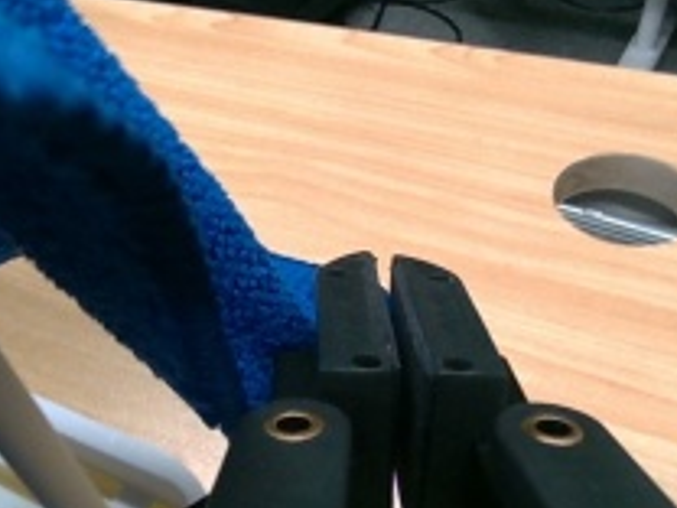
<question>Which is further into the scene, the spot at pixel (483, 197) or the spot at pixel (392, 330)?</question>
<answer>The spot at pixel (483, 197).</answer>
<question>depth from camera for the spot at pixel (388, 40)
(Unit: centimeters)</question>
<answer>Around 34.8 centimetres.</answer>
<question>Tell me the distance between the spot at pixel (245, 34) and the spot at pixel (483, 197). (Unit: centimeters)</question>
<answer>Around 17.3 centimetres.</answer>
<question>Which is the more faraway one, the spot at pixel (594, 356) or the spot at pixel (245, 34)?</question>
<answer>The spot at pixel (245, 34).</answer>
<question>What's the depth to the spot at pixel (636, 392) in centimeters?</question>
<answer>Around 19.6 centimetres.</answer>
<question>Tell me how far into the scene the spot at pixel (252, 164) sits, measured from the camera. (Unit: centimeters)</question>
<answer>Around 28.9 centimetres.</answer>
